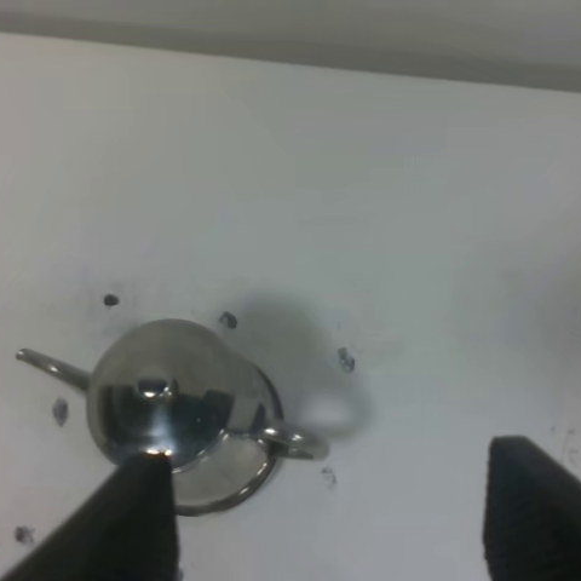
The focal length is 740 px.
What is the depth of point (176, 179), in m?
0.49
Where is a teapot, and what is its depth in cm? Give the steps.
Pixel: (168, 406)
Edges: (110, 460), (232, 349)
Apparent size = √((232 - 110)² + (460 - 349)²) = 165 px
Actual size ≈ 7.2 cm
Distance = focal length × actual size / apparent size = 740 × 7.2 / 165 = 32.3 cm
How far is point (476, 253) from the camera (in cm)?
44.5
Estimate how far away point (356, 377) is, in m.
0.42
